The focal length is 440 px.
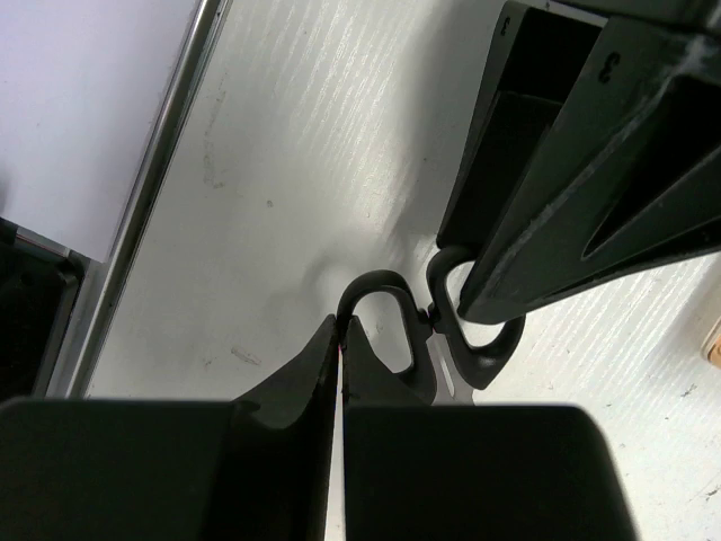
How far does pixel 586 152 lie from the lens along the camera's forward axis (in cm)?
8.5

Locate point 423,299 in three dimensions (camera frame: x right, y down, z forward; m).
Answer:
(0.026, 0.009, 0.186)

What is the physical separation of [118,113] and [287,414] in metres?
0.146

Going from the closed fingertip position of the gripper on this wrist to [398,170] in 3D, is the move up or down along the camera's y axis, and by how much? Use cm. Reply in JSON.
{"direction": "up", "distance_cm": 5.8}

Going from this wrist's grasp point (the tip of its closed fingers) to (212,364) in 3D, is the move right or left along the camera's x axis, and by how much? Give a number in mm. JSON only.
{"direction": "left", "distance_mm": 59}

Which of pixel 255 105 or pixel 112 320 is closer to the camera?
pixel 255 105

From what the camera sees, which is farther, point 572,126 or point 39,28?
point 39,28

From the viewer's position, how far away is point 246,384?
0.196m

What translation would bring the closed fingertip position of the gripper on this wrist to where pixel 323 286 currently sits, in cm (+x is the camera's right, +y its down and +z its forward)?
(-0.9, -1.3, 3.4)

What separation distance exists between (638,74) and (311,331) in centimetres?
14.6

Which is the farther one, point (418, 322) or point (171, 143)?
point (171, 143)

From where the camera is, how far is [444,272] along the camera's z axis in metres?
0.137

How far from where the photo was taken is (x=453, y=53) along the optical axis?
0.159 m

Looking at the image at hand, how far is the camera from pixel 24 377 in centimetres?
19.1

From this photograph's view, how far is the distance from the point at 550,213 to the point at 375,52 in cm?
9.7

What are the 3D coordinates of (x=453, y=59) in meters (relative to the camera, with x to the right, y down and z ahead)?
(0.034, -0.080, 0.160)

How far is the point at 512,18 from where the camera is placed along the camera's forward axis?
12.6 centimetres

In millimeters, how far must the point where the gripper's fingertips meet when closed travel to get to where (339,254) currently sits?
40

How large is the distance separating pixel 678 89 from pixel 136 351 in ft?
0.663

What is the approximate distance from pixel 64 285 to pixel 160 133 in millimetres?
75

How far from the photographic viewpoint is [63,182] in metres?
0.168

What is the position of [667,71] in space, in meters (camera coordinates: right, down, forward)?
(0.050, -0.033, 0.070)

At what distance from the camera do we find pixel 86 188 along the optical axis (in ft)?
0.554

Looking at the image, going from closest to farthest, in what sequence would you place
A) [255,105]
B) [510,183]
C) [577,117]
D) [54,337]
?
[577,117] → [510,183] → [255,105] → [54,337]

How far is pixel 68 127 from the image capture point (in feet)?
0.534

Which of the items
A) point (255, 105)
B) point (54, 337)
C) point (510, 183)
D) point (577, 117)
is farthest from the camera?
point (54, 337)

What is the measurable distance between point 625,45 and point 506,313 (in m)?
0.071
